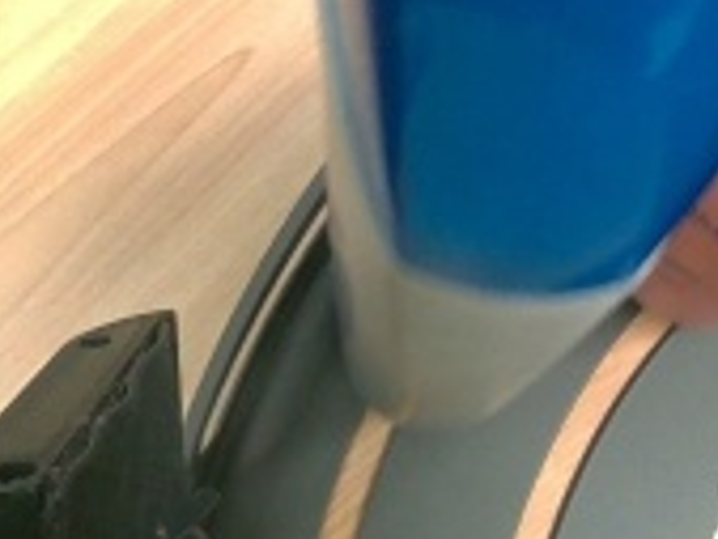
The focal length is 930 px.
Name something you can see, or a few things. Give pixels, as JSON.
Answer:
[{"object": "upright blue-and-white bottle", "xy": [541, 99]}]

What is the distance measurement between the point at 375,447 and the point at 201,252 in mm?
59

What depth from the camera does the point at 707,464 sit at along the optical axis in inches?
7.78

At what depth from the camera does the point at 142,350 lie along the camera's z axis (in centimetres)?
9.4

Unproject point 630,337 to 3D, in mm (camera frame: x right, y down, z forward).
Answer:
(61, 15, 204)

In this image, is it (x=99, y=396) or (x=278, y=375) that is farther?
(x=278, y=375)

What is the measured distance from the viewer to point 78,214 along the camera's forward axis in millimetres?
211

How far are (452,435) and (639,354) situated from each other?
46 mm

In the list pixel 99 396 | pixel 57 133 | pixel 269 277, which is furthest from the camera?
pixel 57 133

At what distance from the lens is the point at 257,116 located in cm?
21.7

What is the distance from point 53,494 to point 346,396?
0.133 m

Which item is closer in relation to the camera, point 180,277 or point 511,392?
point 511,392

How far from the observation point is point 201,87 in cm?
21.9

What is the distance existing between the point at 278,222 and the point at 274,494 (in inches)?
2.38

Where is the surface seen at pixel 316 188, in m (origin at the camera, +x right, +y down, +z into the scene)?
(-0.008, -0.015, 0.173)

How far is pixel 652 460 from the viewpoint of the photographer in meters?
0.198

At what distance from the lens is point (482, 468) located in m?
0.197

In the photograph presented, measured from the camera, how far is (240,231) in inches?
8.28
